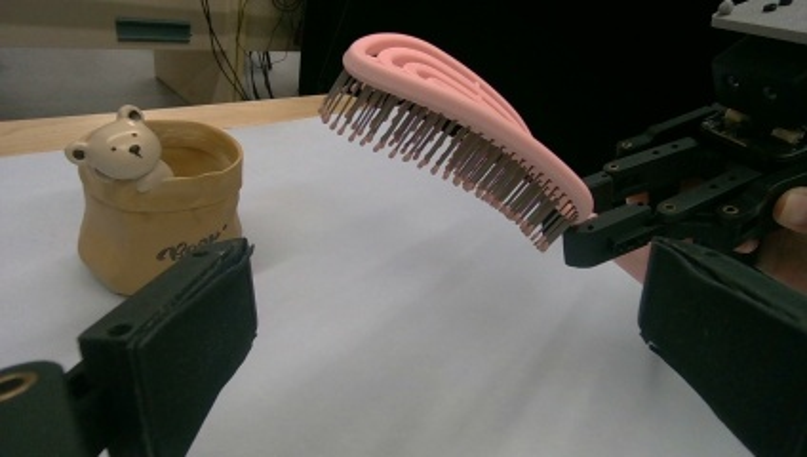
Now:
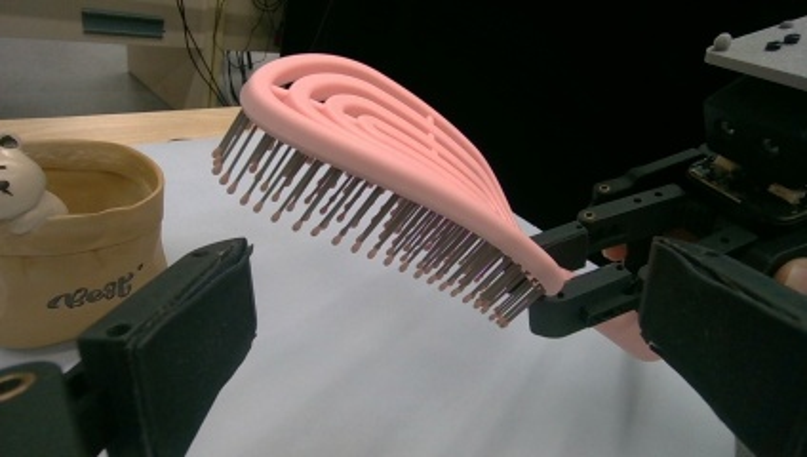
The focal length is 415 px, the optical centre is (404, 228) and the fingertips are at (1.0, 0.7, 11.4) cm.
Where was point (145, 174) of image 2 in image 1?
[224, 148]
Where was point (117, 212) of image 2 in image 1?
[211, 176]
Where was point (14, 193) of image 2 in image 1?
[143, 156]
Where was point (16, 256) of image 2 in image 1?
[137, 212]
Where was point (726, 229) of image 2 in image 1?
[733, 169]
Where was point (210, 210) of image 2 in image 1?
[265, 188]
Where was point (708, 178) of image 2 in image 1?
[719, 128]
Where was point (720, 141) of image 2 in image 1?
[727, 95]
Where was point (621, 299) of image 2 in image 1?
[642, 230]
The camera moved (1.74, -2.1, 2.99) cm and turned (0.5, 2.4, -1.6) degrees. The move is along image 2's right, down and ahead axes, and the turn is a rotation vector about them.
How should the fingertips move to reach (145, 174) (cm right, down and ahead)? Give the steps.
In image 1: (224, 148)
Lens distortion: small
With the camera's turn undone = (224, 148) rotated by (-0.5, -2.4, 1.6) degrees = (206, 145)
Shift in x = 206 − 145 = 61 px
Pixels from centre = 206 − 404 = -198 px
Depth = (focal length × move right − pixels from centre × move ahead) / shift = (415 × 1.74 − (-198) × 2.99) / 61 = (722.1 − (-592.02)) / 61 = 1314.12 / 61 = 21.5 cm
Right of the camera = (x − centre x) × depth / focal length = (145 − 404) × 21.5 / 415 = -13.4 cm
Down from the camera = (y − centre y) × depth / focal length = (174 − 228) × 21.5 / 415 = -2.8 cm
Offset = (right, down, depth) − fingertips = (-13.4, -2.8, 21.5) − (1.0, 0.7, 11.4) = (-14.4, -3.5, 10.1) cm
Between the fingers? no
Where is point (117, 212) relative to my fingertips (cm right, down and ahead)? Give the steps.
In image 1: (211, 176)
Lens distortion: small
With the camera's turn undone = (211, 176) rotated by (-0.5, -2.4, 1.6) degrees = (191, 173)
Shift in x = 191 − 117 = 74 px
Pixels from centre = 191 − 404 = -213 px
Depth = (focal length × move right − pixels from centre × move ahead) / shift = (415 × 1.74 − (-213) × 2.99) / 74 = (722.1 − (-636.87)) / 74 = 1358.97 / 74 = 18.4 cm
Right of the camera ≈ -12.9 cm
Down from the camera ≈ -0.7 cm
Offset = (right, down, depth) − fingertips = (-12.9, -0.7, 18.4) − (1.0, 0.7, 11.4) = (-13.9, -1.4, 7.0) cm
Between the fingers? no
